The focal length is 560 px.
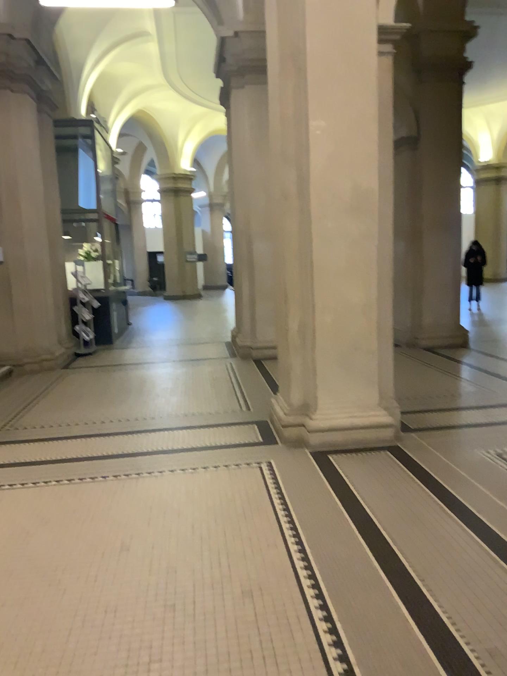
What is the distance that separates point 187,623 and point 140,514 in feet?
3.66

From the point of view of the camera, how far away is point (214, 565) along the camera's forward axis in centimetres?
278

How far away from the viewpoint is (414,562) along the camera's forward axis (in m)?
2.75

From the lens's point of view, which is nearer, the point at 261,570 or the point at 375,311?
the point at 261,570

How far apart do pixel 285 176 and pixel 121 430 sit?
2.60 meters

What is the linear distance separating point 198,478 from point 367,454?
1.30 meters

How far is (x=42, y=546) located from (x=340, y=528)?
5.37 ft

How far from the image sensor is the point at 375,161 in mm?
4289

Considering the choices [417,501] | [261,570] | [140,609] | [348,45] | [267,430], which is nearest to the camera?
[140,609]

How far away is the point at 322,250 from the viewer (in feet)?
14.1

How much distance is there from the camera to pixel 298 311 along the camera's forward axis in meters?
4.55

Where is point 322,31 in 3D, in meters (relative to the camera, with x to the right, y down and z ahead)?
(0.51, -2.20, 4.12)

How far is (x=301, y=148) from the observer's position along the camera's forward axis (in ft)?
14.0

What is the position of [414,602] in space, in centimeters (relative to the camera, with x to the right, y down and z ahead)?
(71, 118, 244)

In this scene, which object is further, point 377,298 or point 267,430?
point 267,430

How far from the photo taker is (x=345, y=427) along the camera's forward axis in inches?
175

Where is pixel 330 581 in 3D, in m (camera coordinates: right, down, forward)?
(0.36, 1.17, 2.61)

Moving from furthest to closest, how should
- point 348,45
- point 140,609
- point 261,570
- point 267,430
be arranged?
point 267,430 → point 348,45 → point 261,570 → point 140,609

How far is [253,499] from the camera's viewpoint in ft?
11.6

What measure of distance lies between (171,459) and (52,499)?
3.10 feet

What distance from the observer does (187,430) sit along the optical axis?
195 inches

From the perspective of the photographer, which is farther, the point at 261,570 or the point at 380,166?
the point at 380,166

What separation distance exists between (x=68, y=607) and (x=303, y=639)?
1.05 metres
